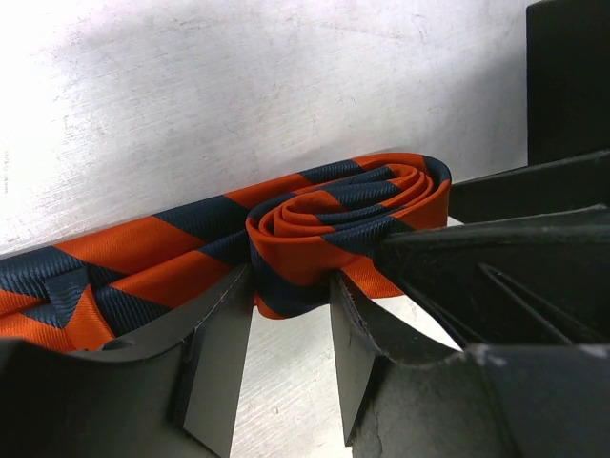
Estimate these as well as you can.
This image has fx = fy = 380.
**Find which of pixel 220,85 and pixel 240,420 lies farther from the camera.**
pixel 240,420

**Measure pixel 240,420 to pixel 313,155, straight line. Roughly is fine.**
14 centimeters

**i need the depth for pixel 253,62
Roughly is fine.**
14 centimeters

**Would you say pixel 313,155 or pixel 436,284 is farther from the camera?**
pixel 313,155

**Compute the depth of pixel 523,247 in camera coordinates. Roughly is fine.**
10 centimeters

